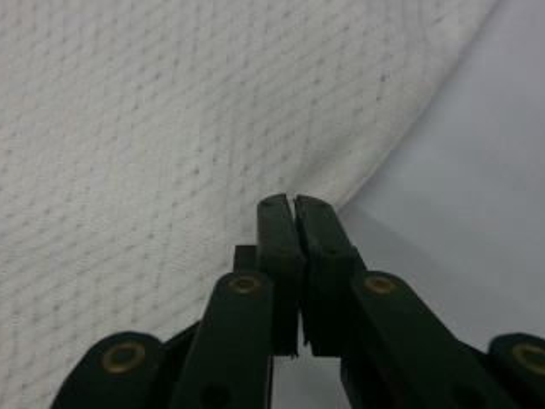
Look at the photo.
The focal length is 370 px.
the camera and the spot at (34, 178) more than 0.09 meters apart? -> Yes
